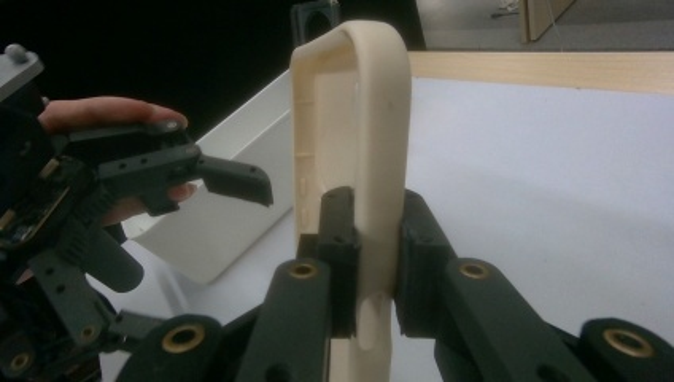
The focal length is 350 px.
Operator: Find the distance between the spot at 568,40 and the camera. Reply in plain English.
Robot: The depth at the spot at 568,40 is 1.55 m.
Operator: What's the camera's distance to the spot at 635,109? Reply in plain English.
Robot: Measured from the camera, the spot at 635,109 is 0.29 m away.
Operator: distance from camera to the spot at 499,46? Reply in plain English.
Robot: The spot at 499,46 is at a depth of 1.75 m.
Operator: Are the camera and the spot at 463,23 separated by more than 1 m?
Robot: Yes
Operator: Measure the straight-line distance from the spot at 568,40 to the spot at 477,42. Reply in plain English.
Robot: The spot at 477,42 lies at a distance from the spot at 568,40 of about 0.45 m.
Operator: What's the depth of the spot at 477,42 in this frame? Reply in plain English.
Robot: The depth at the spot at 477,42 is 1.87 m.
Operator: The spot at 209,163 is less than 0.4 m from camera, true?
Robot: Yes
